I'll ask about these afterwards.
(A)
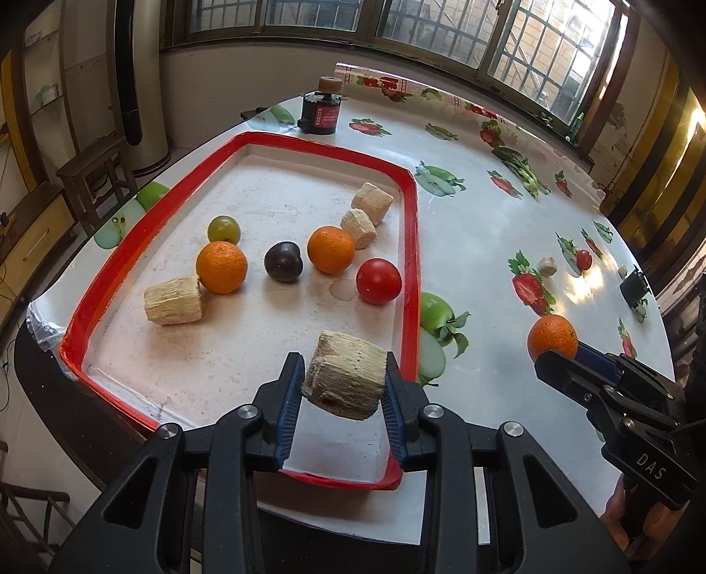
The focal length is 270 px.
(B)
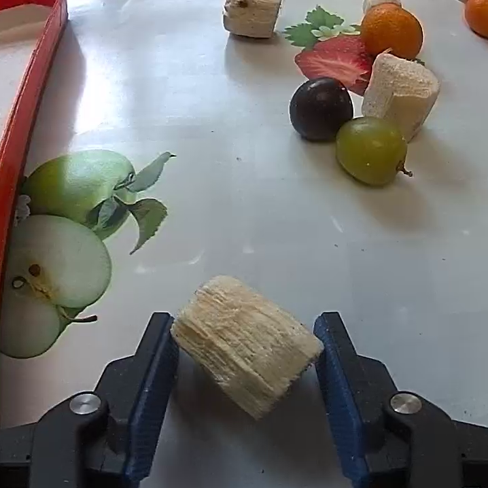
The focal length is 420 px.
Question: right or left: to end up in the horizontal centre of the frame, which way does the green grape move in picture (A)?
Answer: right

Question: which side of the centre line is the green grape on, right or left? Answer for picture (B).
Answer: right

